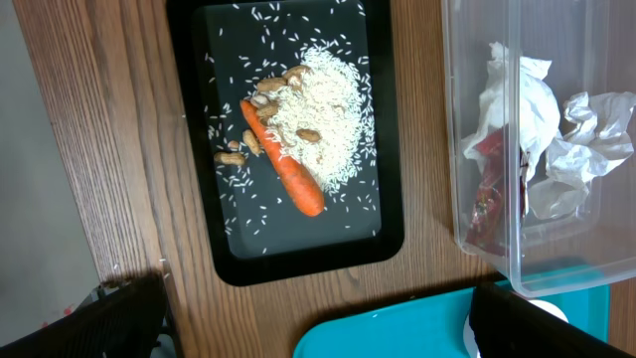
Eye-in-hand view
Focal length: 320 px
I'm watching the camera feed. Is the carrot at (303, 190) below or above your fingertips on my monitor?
Above.
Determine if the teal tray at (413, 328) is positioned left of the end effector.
No.
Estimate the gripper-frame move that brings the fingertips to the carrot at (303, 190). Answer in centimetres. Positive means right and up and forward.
(-1.5, -7.4, 20.5)
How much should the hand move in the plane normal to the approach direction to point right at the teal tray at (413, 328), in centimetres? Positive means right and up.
(11.6, -26.2)
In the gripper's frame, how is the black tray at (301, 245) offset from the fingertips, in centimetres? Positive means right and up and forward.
(-1.9, -14.3, 21.0)
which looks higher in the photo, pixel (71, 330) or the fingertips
The fingertips.
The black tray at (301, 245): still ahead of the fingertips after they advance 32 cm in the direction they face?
No.
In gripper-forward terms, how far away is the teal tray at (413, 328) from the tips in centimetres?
20.1
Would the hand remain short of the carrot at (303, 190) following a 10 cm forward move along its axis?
Yes.
